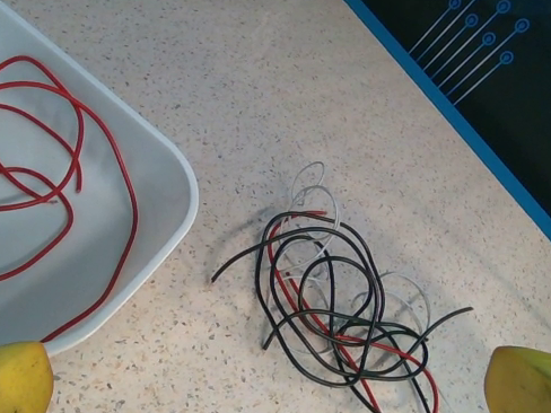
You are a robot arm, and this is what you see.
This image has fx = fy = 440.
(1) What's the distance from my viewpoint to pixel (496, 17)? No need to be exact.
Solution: 61 cm
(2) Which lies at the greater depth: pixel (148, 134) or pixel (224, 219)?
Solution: pixel (224, 219)
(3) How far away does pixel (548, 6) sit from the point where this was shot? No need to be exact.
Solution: 57 cm
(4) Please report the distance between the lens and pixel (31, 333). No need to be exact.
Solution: 24 cm
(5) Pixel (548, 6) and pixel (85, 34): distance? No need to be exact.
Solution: 56 cm
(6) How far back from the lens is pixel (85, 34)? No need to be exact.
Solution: 39 cm
